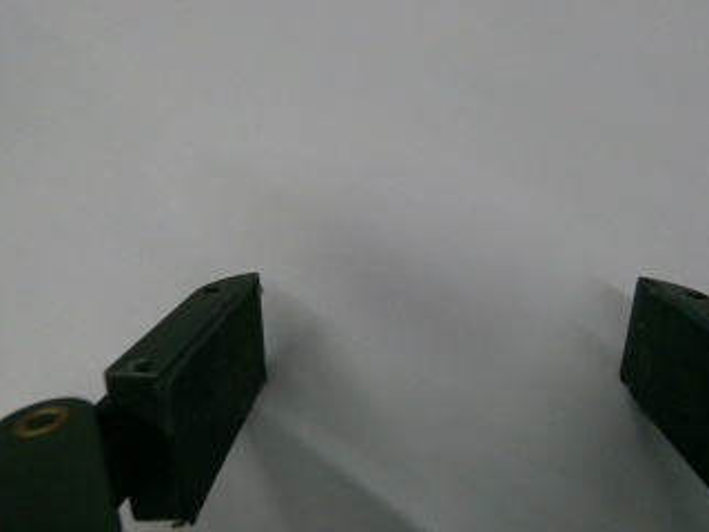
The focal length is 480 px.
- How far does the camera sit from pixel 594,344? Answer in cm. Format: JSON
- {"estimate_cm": 10.1}
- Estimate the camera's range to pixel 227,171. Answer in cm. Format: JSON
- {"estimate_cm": 13.2}
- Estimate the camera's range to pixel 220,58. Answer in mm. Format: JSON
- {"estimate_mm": 155}
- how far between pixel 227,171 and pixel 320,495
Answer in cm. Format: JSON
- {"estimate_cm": 8.4}
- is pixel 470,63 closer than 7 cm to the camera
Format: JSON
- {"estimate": false}
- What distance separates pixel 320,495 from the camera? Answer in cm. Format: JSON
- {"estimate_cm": 9.2}
